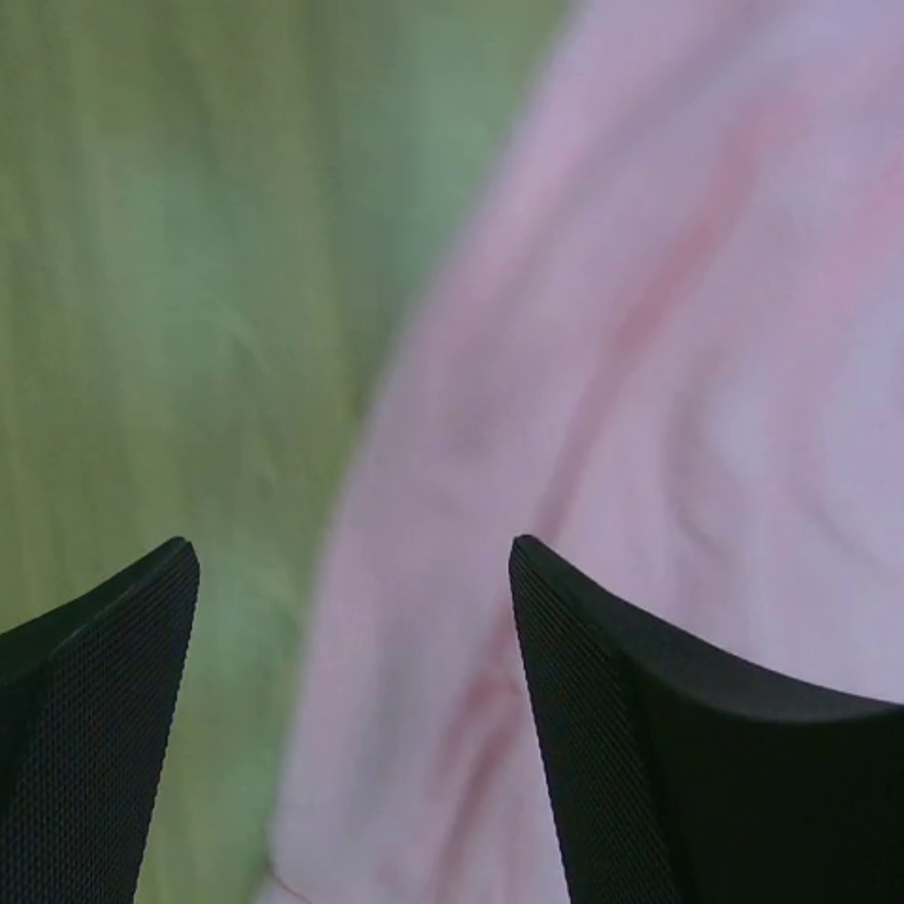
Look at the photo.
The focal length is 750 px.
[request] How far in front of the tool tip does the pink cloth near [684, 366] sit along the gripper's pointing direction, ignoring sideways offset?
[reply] 9.9 centimetres.
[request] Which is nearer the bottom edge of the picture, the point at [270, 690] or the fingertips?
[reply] The point at [270, 690].
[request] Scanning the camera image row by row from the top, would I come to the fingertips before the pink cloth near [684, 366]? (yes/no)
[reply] No.
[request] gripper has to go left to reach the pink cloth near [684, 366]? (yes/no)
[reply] No.
